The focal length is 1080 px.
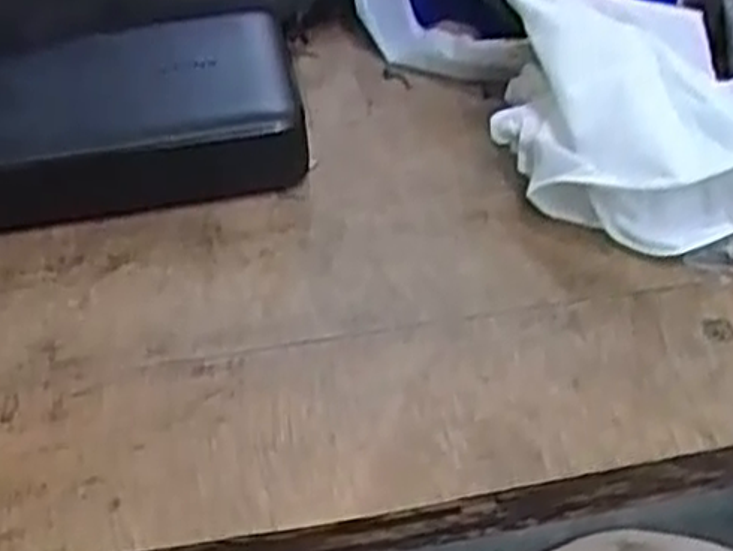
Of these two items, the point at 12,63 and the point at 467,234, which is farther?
the point at 12,63

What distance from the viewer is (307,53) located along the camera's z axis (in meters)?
0.370

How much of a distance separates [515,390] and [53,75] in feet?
0.570

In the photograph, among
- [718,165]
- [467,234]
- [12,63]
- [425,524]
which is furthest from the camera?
[12,63]

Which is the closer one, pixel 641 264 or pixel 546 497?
pixel 546 497

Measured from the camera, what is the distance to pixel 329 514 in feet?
0.739

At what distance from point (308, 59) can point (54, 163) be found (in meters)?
0.107

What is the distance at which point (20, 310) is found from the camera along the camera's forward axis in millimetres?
282

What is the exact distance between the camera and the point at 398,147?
1.072 feet

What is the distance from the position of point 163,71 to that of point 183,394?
10.5 cm

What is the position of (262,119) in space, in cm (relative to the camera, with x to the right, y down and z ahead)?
(-2.9, -4.4, 30.4)

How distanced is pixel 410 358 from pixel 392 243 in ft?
0.143

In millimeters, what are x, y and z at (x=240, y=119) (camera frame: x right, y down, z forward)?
(-35, -44, 303)

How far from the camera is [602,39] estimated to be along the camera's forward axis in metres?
0.281

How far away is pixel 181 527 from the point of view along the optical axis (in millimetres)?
225

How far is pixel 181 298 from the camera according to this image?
279 mm

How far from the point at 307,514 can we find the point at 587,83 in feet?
0.429

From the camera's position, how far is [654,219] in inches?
10.97

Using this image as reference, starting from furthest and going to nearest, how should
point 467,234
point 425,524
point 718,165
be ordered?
point 467,234, point 718,165, point 425,524

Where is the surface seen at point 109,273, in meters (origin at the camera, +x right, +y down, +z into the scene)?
(-0.069, -0.001, 0.292)

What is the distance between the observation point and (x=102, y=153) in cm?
30.0

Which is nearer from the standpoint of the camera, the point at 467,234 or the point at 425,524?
the point at 425,524

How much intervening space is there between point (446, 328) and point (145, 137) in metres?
0.101
